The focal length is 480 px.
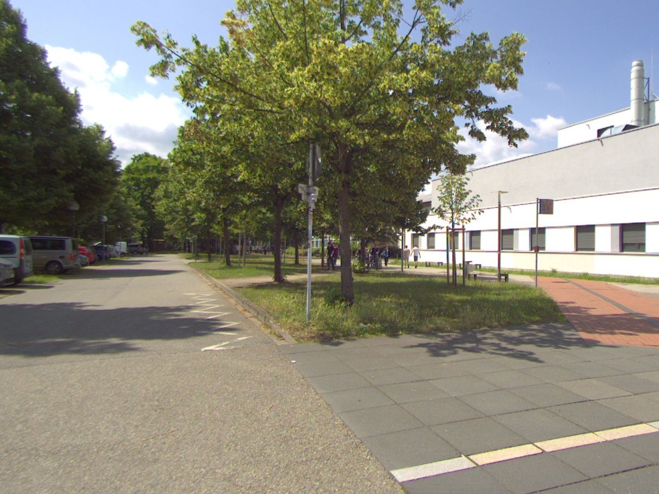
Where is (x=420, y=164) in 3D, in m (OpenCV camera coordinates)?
(2.03, -1.76, 10.43)

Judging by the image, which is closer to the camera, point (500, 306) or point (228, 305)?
point (500, 306)

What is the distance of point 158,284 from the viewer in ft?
54.6

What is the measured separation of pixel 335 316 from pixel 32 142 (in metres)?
27.4

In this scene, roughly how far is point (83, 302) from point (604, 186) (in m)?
28.0

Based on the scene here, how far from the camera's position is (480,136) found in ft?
31.8

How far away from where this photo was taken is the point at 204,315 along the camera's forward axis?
9.35 metres

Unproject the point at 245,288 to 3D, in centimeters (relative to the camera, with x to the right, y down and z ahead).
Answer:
(-218, 105, 1294)

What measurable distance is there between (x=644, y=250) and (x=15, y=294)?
2627 centimetres

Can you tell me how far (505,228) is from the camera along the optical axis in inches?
1341

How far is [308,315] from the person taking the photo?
7.84 meters

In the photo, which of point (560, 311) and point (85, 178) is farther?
point (85, 178)

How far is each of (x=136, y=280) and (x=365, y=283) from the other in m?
8.87

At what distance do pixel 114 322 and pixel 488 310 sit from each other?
267 inches

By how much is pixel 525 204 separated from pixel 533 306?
929 inches

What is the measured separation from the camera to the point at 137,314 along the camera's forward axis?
9.61 m

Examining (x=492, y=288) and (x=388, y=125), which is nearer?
(x=388, y=125)

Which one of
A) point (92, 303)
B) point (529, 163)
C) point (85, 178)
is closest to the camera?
point (92, 303)

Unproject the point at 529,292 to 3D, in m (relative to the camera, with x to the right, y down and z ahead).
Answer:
(5.00, 1.11, 11.57)

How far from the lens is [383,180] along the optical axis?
10.00 meters

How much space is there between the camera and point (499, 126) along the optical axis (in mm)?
9442

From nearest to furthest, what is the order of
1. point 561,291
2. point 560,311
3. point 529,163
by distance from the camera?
point 560,311 < point 561,291 < point 529,163

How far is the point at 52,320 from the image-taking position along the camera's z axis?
9.08m
